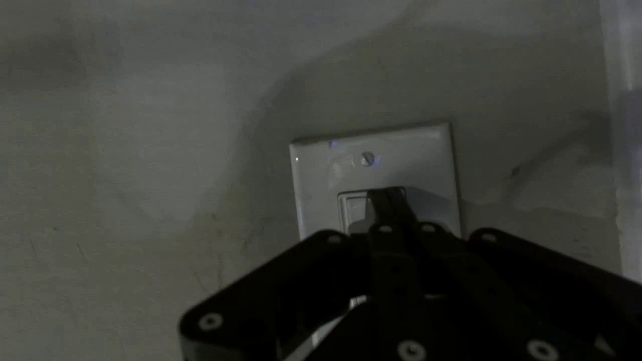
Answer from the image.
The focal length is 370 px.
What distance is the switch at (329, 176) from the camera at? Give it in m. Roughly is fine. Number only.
0.19
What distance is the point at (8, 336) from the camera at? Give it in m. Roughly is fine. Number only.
0.25
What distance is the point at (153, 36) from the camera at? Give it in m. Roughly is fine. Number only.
0.22
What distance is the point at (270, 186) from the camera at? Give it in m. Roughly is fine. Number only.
0.20
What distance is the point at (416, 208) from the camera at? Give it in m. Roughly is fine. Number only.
0.18
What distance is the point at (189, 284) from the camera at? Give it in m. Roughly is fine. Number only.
0.22
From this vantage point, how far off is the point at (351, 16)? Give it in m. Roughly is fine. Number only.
0.19
